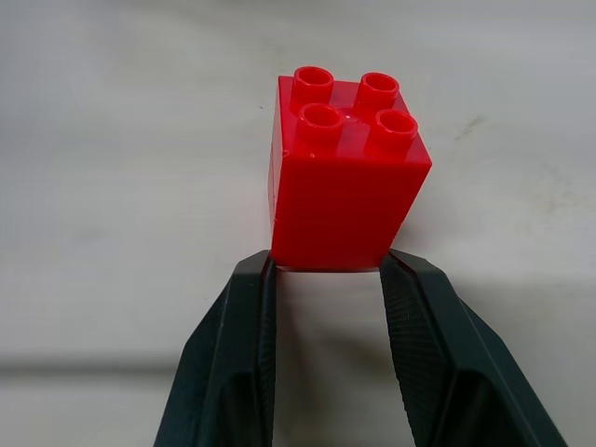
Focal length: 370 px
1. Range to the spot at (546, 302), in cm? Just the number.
10.2
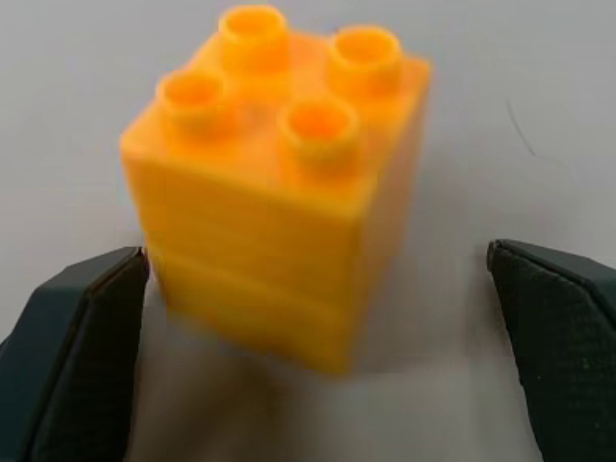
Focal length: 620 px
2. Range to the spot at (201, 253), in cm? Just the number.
8.6
